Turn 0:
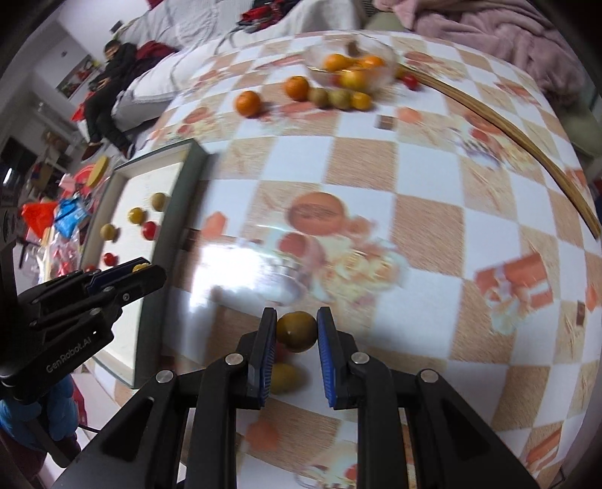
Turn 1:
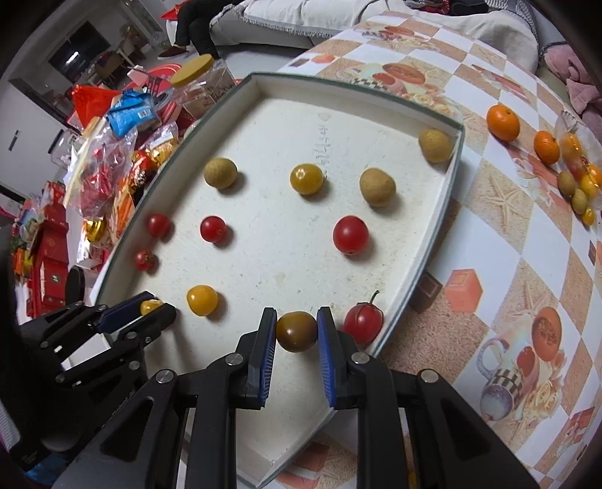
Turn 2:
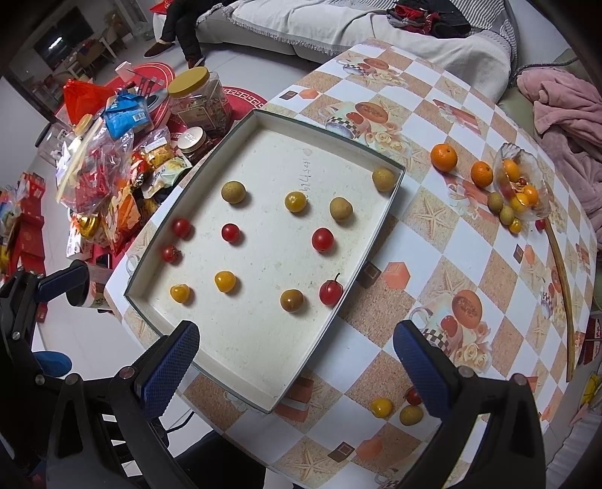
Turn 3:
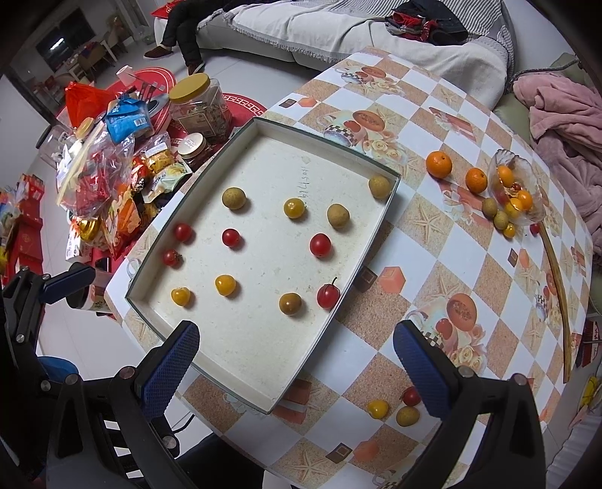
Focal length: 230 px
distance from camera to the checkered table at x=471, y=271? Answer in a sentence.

Judging by eye, the checkered table at x=471, y=271 is 23.1cm from the camera.

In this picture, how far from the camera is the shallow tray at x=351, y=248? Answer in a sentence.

The shallow tray at x=351, y=248 appears at a camera distance of 24.9cm.

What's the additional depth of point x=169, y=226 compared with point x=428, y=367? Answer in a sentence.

The depth of point x=169, y=226 exceeds that of point x=428, y=367 by 17.2cm.

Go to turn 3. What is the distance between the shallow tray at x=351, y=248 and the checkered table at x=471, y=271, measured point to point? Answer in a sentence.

Measured point to point, the shallow tray at x=351, y=248 and the checkered table at x=471, y=271 are 16.4cm apart.

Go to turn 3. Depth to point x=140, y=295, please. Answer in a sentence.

The distance between the camera and point x=140, y=295 comes out to 24.2cm.

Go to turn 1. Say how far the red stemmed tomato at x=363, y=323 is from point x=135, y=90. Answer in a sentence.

The actual distance between the red stemmed tomato at x=363, y=323 and point x=135, y=90 is close to 73.6cm.

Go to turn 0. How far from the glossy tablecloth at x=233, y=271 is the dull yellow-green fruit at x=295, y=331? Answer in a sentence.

The actual distance between the dull yellow-green fruit at x=295, y=331 and the glossy tablecloth at x=233, y=271 is close to 10.5cm.

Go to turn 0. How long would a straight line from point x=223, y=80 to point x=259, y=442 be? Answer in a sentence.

The estimated distance from point x=259, y=442 to point x=223, y=80 is 55.0cm.

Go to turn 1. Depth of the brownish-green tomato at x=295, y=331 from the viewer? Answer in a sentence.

The brownish-green tomato at x=295, y=331 has a depth from the camera of 11.8cm.

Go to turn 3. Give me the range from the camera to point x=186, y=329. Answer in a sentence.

The camera is separated from point x=186, y=329 by 9.5cm.

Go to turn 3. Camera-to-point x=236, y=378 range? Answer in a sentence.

The camera sees point x=236, y=378 at a depth of 21.9cm.

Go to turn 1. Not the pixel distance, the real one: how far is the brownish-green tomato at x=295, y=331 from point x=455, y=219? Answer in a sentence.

The straight-line distance between the brownish-green tomato at x=295, y=331 and point x=455, y=219 is 13.4cm.

